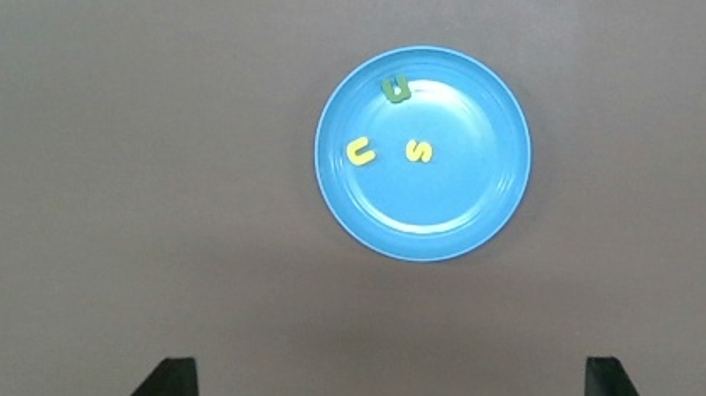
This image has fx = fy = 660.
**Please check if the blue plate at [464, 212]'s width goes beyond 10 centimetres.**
Yes

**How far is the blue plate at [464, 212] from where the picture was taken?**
620 millimetres

